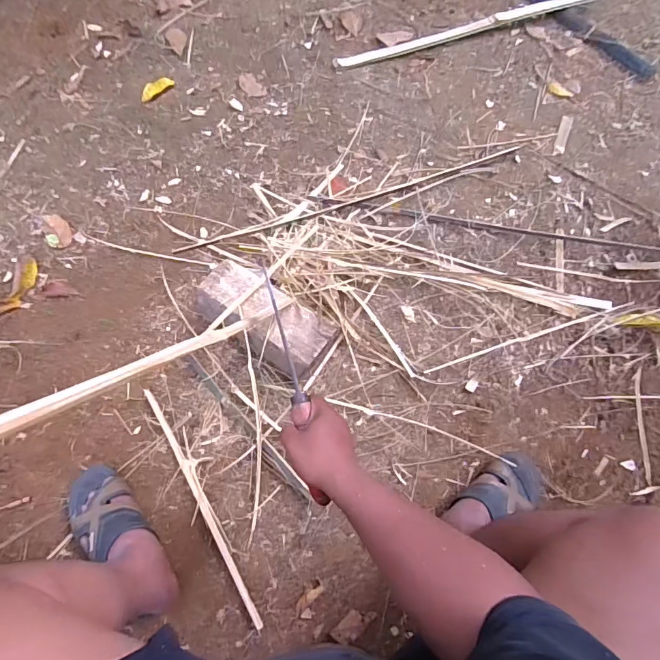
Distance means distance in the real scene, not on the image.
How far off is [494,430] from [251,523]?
0.504 metres

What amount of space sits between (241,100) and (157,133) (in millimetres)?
245

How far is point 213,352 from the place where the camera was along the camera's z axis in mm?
929

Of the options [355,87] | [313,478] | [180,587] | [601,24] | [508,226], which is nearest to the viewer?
[313,478]

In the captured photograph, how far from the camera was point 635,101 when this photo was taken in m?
1.253

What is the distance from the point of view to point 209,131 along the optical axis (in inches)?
46.19

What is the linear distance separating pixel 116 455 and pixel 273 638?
432 millimetres

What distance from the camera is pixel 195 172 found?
1.124 meters

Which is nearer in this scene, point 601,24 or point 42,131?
point 42,131

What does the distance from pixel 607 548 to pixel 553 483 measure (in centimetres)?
49.3

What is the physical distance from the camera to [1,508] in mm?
784

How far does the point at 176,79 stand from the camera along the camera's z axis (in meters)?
1.258

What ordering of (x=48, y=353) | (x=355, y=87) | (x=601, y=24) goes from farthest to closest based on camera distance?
(x=601, y=24) → (x=355, y=87) → (x=48, y=353)

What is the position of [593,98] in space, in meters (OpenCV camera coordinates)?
(0.747, -0.656, 1.253)

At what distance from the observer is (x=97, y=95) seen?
122.9 centimetres

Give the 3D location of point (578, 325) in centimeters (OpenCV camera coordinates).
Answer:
(57.0, -1.0, 101.4)

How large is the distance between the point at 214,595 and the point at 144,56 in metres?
1.408

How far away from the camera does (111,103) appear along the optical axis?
1.218 m

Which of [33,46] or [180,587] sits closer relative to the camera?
[180,587]

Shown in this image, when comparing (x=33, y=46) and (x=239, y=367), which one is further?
(x=33, y=46)

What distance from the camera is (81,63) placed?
127.7 centimetres

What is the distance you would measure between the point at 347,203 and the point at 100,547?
2.789 ft

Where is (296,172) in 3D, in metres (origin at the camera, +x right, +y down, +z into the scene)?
(-0.086, -0.400, 1.122)
